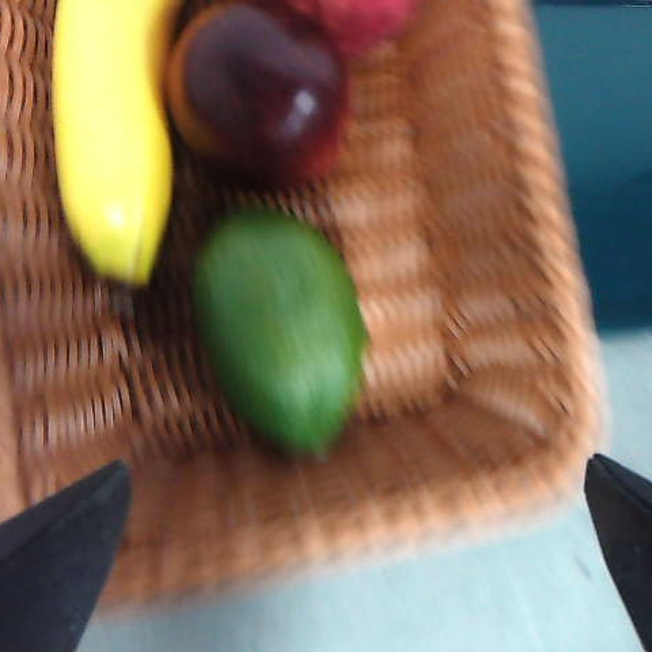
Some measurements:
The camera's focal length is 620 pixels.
Input: If the basket at [442, 207] were slid sideways to the nearer side edge of the photo, which edge would it reach, left or right?
Output: right
Input: Which direction, left or right, would you tug the basket at [442, 207] to get it farther from the middle of the image?
Output: right
